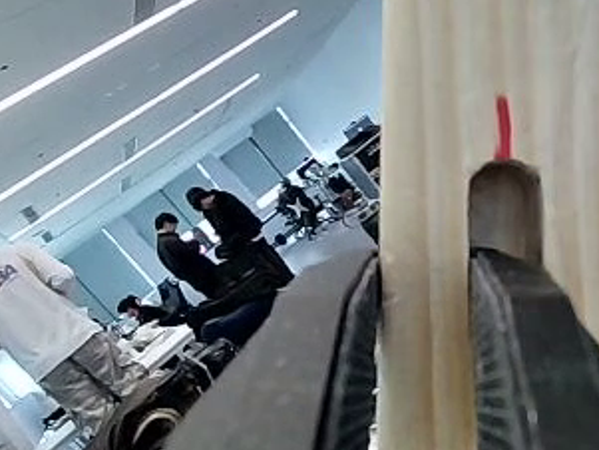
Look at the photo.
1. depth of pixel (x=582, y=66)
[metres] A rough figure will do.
roughly 0.10 m
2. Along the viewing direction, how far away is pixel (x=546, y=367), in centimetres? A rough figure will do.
roughly 6 cm
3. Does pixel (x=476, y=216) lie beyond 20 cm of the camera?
no
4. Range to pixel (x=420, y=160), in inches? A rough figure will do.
roughly 4 in
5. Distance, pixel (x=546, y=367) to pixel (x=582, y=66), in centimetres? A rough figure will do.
roughly 6 cm
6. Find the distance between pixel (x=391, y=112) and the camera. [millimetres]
roughly 98 mm
